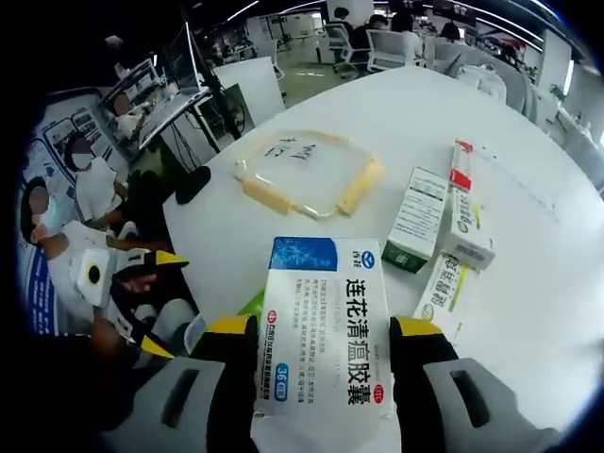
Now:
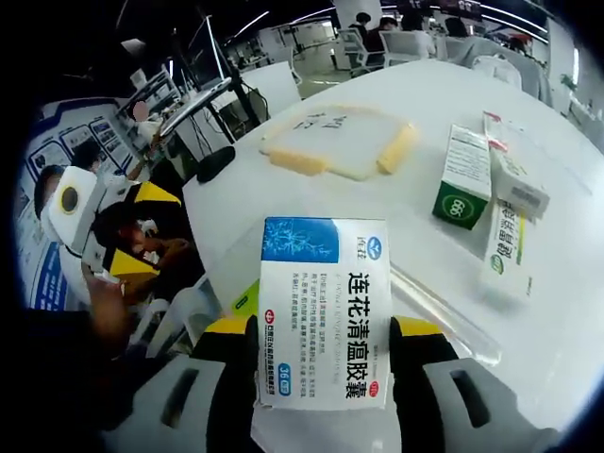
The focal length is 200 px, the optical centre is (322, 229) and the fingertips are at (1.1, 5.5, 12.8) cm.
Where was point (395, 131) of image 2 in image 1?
[360, 168]
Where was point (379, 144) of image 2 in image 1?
[342, 183]
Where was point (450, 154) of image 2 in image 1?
[403, 208]
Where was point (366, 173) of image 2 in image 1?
[327, 214]
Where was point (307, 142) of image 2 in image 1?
[276, 174]
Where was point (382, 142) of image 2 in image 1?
[345, 181]
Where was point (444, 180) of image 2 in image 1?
[389, 239]
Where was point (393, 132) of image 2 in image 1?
[357, 169]
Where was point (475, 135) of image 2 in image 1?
[435, 180]
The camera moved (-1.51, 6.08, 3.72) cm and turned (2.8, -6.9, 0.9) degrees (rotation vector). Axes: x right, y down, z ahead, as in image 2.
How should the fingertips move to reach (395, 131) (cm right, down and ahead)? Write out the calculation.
In image 1: (360, 168)
Lens distortion: too large to triangulate
Depth by eye ≈ 25.9 cm
Right of the camera ≈ 10.9 cm
Down from the camera ≈ -14.7 cm
From the fingertips = (right, down, depth) − fingertips = (10.9, -14.7, 25.9) − (1.1, 5.5, 12.8) = (9.8, -20.2, 13.1) cm
If I closed now, would that point be between the fingertips? no
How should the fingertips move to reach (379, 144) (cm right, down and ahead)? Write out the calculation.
In image 1: (342, 183)
Lens distortion: too large to triangulate
Depth by eye ≈ 25.0 cm
Right of the camera ≈ 7.8 cm
Down from the camera ≈ -11.7 cm
From the fingertips = (right, down, depth) − fingertips = (7.8, -11.7, 25.0) − (1.1, 5.5, 12.8) = (6.7, -17.2, 12.2) cm
If I closed now, would that point be between the fingertips? no
